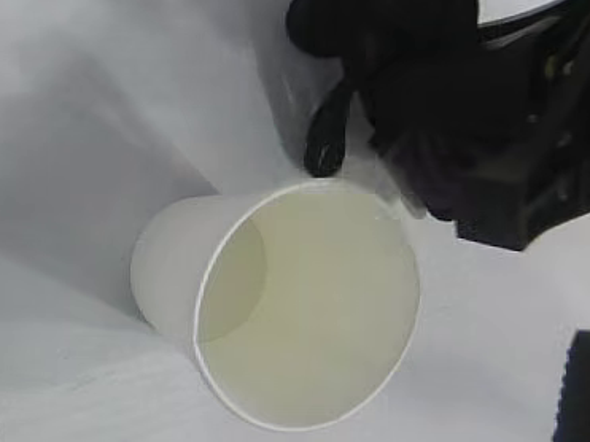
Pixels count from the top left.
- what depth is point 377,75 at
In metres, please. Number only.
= 0.276
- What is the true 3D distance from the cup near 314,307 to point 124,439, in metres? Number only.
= 0.076
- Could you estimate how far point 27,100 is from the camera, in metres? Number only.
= 0.249
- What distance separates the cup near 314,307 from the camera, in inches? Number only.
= 10.7
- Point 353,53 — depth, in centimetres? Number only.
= 27.9
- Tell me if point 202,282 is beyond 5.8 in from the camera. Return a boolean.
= true
